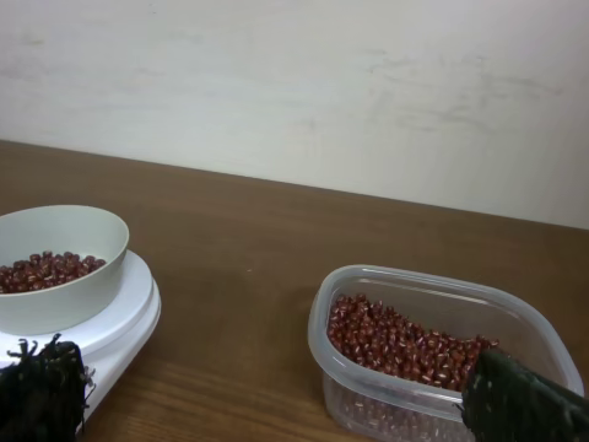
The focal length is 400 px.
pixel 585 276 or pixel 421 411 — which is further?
pixel 585 276

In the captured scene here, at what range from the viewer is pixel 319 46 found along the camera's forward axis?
0.545m

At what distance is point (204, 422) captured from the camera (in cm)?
26.7

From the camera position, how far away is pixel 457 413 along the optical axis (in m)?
0.215

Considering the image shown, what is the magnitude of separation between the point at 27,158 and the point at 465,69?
2.215ft

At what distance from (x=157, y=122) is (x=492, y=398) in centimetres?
63.7

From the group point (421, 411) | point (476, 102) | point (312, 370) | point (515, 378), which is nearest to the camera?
point (515, 378)

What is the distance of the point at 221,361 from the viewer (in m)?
0.314

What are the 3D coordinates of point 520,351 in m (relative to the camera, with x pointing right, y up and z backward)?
(0.160, -0.093, -0.286)

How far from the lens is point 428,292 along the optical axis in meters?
0.310

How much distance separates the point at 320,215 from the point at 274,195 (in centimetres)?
8.4

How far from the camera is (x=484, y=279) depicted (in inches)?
17.95

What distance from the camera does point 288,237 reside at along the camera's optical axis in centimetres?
49.5

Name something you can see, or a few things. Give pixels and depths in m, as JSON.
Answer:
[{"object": "scale", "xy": [119, 322], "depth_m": 0.288}]

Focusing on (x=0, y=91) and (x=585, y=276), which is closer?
(x=585, y=276)

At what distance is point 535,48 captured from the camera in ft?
1.656

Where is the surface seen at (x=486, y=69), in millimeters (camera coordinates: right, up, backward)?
(250, 198, -524)

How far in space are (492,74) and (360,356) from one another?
0.441 m
